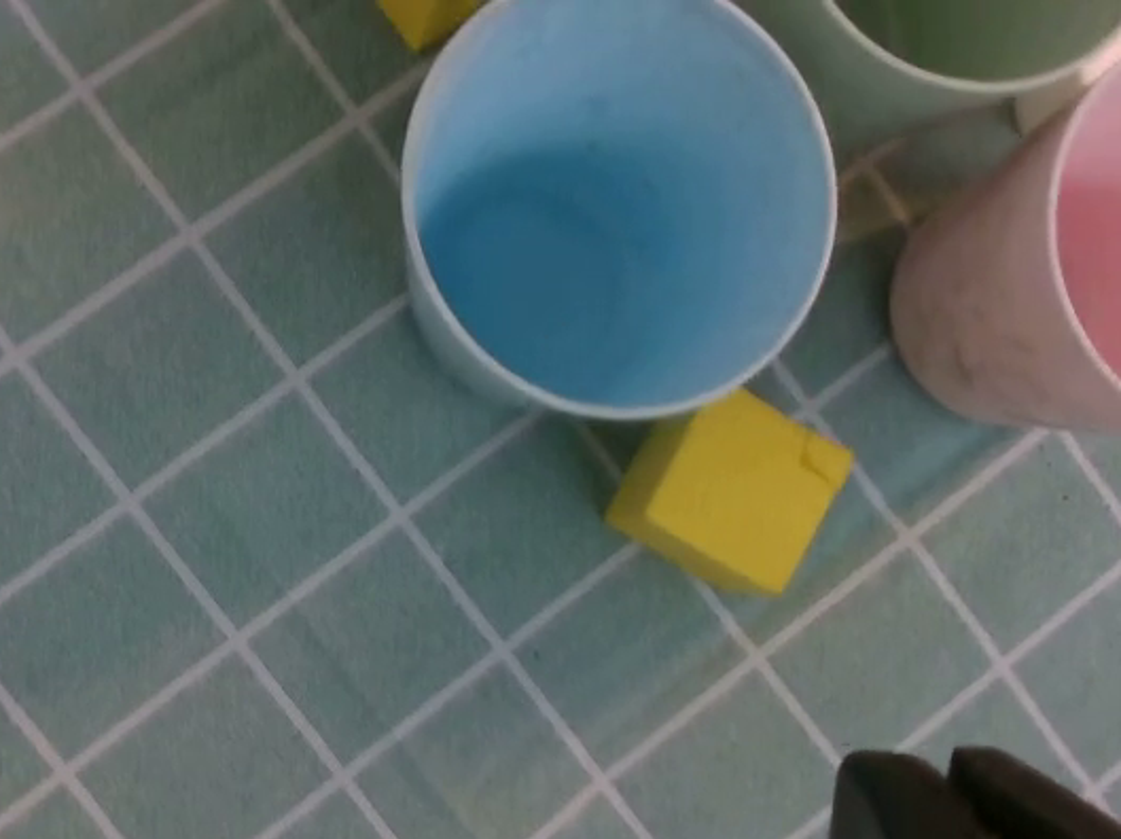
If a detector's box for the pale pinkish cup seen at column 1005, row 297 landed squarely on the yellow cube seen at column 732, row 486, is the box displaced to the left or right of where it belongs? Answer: left
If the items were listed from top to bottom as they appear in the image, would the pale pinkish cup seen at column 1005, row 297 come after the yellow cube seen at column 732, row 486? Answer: no
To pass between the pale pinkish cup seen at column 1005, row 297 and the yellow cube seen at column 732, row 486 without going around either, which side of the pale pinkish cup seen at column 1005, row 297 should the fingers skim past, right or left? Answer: left
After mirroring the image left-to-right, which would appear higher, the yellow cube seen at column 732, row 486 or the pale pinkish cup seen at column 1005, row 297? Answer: the pale pinkish cup
